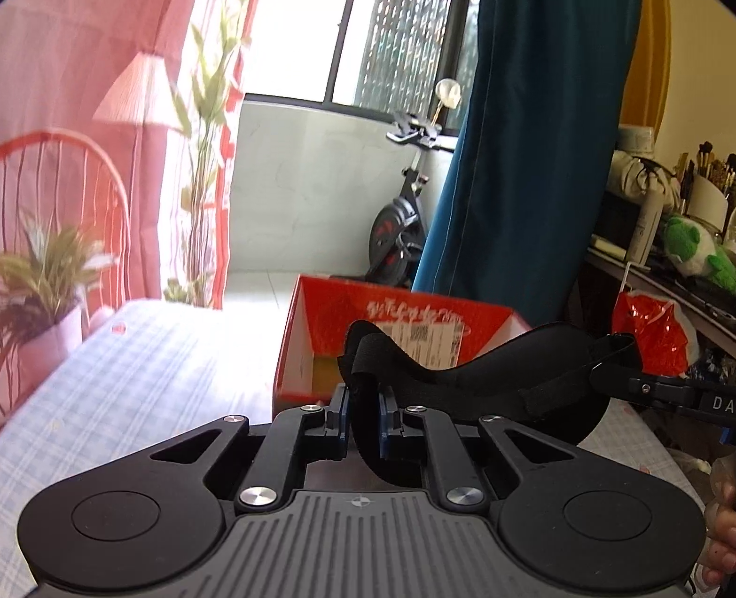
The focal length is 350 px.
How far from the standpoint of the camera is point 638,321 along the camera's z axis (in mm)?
416

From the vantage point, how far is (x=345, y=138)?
6.333ft

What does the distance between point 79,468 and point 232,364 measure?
0.257 metres

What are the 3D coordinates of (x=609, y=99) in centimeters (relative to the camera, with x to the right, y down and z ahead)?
(40.5, -33.8, 41.4)

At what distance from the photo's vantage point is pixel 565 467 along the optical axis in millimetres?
62

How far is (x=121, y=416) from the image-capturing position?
308 mm

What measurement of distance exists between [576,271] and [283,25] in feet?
6.758

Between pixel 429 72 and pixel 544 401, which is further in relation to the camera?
pixel 429 72

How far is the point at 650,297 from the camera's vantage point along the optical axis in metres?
0.453

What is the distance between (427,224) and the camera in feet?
5.575

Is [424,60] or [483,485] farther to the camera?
[424,60]

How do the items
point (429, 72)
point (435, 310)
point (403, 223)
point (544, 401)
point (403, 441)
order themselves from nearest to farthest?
1. point (403, 441)
2. point (544, 401)
3. point (435, 310)
4. point (403, 223)
5. point (429, 72)

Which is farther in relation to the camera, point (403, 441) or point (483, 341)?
point (483, 341)

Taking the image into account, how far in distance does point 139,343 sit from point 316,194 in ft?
5.656

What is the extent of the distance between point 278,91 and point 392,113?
763 millimetres

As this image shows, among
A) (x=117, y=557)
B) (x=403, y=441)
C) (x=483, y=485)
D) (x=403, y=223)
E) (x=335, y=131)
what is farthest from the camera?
(x=335, y=131)

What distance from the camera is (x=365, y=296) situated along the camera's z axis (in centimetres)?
45.6

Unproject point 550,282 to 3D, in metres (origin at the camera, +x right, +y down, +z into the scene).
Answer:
(0.333, -0.032, 0.582)

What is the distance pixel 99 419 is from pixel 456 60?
2.643m

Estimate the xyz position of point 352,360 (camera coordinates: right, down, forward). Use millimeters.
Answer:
(-7, 28, 157)

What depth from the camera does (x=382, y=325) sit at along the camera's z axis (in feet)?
1.547

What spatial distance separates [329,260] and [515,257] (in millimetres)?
1713

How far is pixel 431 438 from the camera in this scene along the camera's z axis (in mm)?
82
